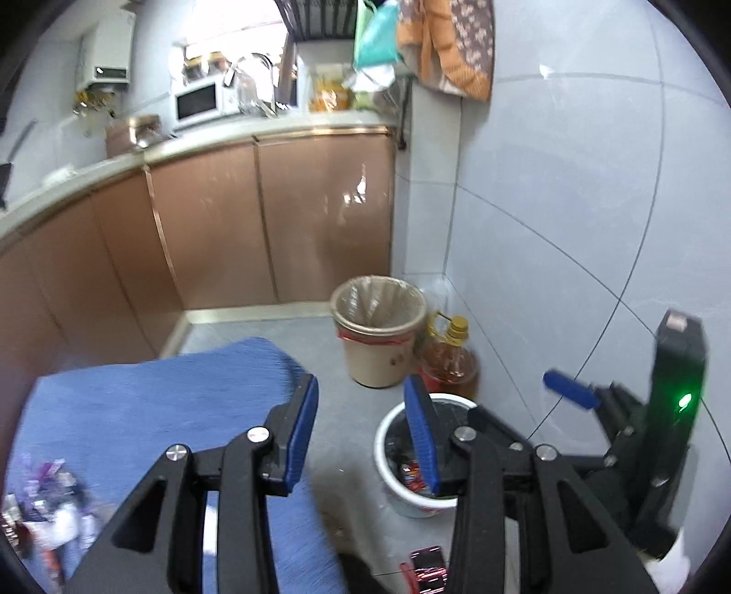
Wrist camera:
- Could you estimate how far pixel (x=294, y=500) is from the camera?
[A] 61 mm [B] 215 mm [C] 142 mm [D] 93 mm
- [B] 215 mm
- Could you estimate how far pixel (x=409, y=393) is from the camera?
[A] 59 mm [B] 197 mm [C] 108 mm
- [C] 108 mm
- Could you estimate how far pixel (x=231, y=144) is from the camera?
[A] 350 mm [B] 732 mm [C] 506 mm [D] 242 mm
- [B] 732 mm
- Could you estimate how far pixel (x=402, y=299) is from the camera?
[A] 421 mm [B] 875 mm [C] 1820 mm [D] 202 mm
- [B] 875 mm
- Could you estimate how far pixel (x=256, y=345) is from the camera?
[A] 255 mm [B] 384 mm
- [B] 384 mm
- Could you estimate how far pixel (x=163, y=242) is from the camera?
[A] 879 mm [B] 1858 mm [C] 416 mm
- [A] 879 mm
